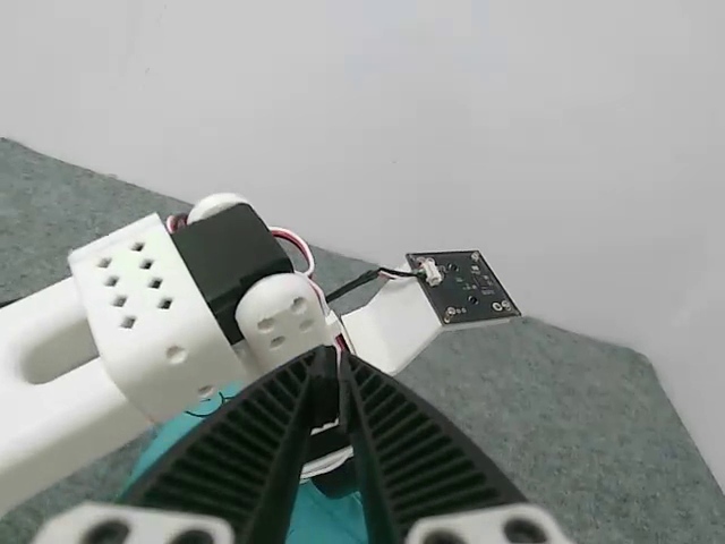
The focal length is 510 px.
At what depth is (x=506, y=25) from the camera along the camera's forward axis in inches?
18.69

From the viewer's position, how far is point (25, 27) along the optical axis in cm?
48.9

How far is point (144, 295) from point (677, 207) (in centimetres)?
60.0

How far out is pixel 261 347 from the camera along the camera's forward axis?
15.4 centimetres

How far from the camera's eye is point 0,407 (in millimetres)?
132

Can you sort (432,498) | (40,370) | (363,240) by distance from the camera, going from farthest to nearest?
(363,240), (40,370), (432,498)

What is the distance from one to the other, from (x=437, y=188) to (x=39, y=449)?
49.0 centimetres

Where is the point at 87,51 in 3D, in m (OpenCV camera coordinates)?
(-0.279, -0.216, 0.500)

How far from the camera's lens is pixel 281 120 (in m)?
0.533

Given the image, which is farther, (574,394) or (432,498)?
(574,394)

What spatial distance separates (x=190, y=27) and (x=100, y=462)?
387mm

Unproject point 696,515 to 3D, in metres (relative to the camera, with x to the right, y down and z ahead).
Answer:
(0.311, 0.234, 0.491)

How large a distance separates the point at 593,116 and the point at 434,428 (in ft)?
1.667

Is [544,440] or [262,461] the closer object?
[262,461]

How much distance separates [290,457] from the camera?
0.338ft

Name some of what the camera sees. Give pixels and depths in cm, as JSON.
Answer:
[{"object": "white wall", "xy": [454, 115], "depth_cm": 52.4}]

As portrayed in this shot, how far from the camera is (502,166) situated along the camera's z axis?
555 millimetres

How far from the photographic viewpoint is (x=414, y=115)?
1.724 ft
